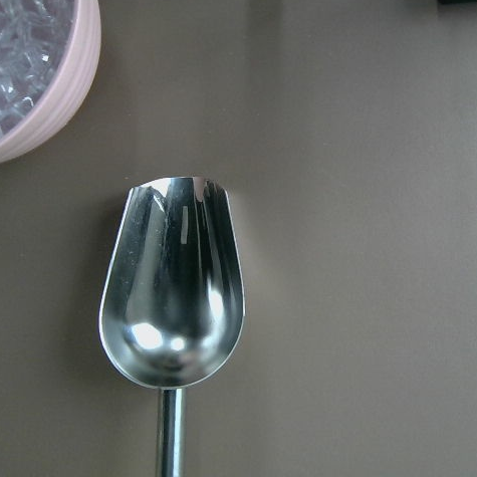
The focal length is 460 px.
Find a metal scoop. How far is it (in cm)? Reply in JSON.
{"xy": [171, 318], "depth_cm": 33.0}
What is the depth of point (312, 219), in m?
0.347
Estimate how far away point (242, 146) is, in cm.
34.8
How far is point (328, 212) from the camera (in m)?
0.346
